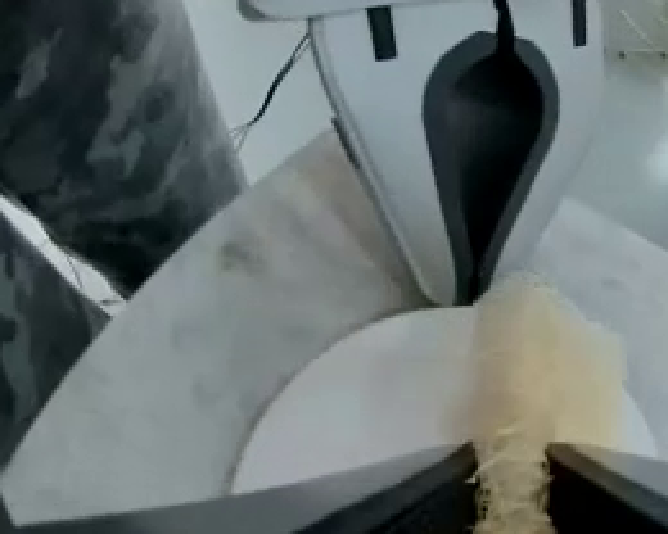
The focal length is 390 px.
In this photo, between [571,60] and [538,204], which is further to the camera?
[538,204]

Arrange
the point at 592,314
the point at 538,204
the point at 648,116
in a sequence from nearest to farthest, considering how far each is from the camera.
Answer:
the point at 538,204
the point at 592,314
the point at 648,116

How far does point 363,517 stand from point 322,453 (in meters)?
0.060

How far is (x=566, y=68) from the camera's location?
0.092 meters

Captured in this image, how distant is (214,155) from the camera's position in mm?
287

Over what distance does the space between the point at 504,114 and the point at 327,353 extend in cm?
9.8

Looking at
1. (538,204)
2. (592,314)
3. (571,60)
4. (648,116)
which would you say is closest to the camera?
(571,60)

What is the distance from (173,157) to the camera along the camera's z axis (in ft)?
0.838

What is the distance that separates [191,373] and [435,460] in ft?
0.294

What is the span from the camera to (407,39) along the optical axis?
8.4 cm

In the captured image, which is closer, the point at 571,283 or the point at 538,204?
the point at 538,204

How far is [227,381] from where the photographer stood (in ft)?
0.471

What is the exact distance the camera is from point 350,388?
134mm

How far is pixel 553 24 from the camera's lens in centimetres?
8.6

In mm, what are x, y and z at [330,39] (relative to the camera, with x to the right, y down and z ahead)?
(-4, -49, 82)

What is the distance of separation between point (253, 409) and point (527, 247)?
4.33 inches

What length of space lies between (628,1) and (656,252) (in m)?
2.748

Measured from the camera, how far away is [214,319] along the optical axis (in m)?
0.152

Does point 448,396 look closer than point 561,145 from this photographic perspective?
No

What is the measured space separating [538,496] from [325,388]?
0.075 m

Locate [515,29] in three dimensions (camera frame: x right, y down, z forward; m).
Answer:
(0.043, -0.065, 0.085)

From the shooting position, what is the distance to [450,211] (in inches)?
4.30

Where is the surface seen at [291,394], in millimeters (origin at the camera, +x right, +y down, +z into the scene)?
(-15, 41, 134)
